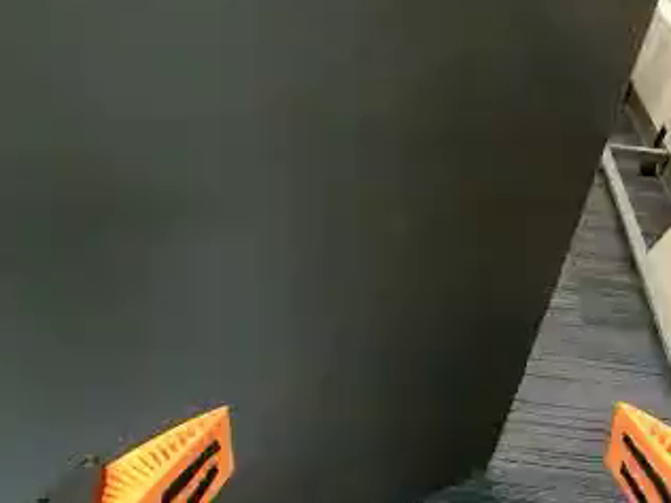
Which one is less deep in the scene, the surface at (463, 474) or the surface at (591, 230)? surface at (463, 474)
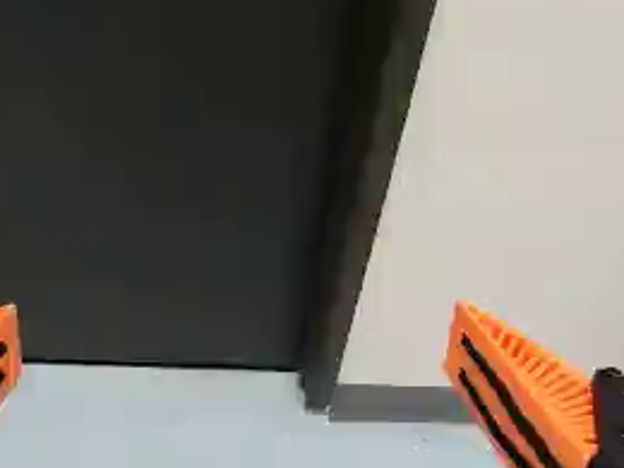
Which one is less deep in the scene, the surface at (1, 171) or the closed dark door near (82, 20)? closed dark door near (82, 20)
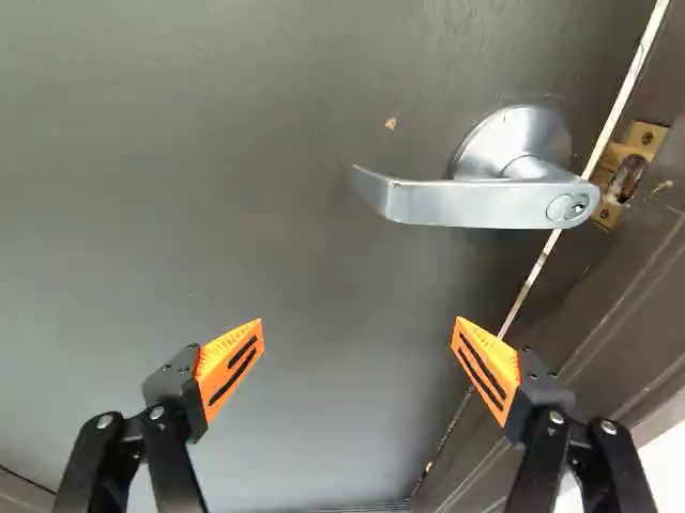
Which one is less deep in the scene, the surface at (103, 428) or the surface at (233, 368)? surface at (103, 428)
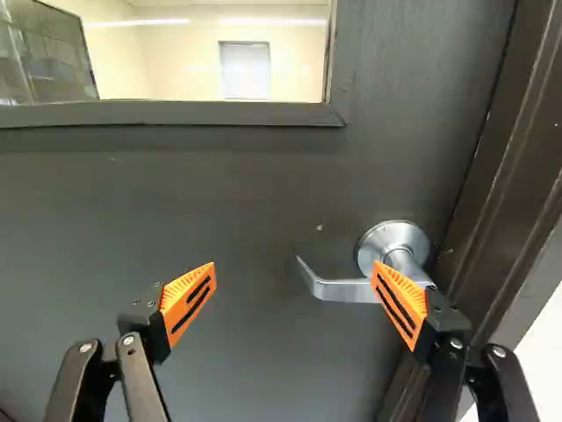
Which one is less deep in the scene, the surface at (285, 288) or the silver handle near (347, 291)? silver handle near (347, 291)
